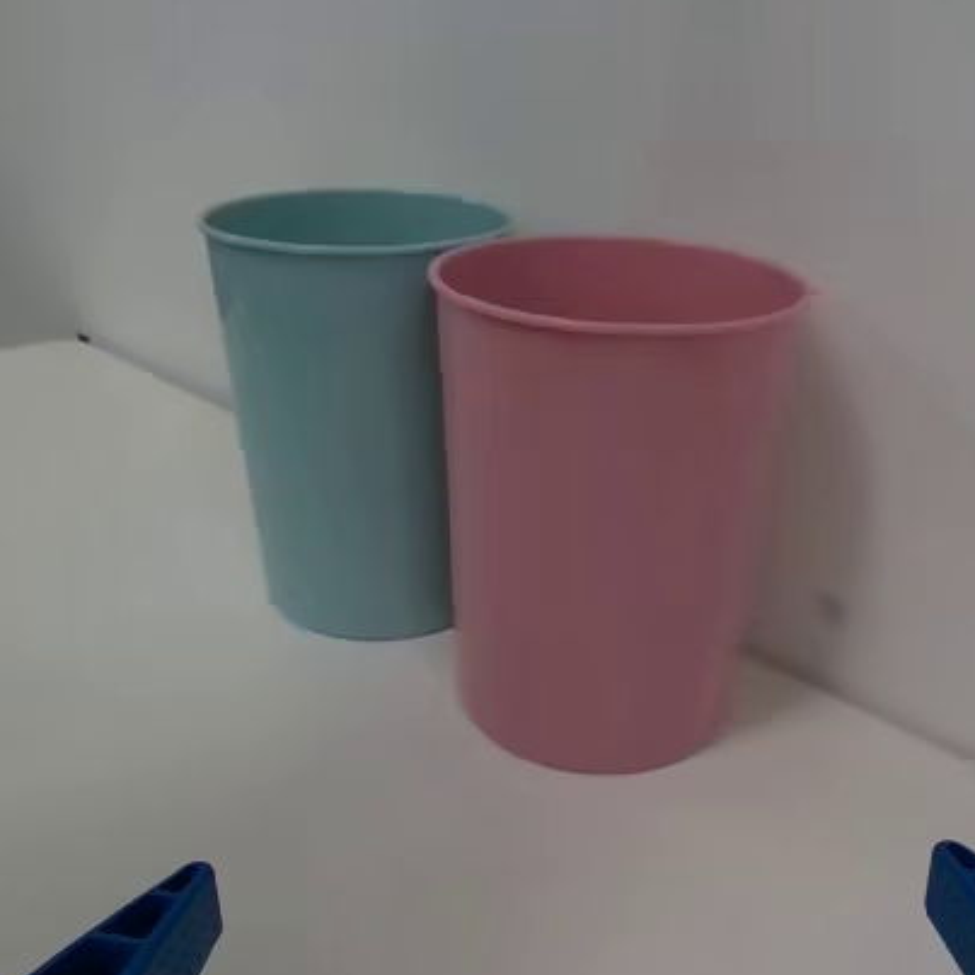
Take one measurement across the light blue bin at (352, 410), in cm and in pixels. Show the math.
True span ≈ 26.1 cm
Edges: (298, 625), (360, 189)
Span in pixels = √((360 - 298)² + (625 - 189)²) = 440 px
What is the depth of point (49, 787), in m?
0.444
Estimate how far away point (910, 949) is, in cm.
38.4
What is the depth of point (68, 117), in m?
0.837
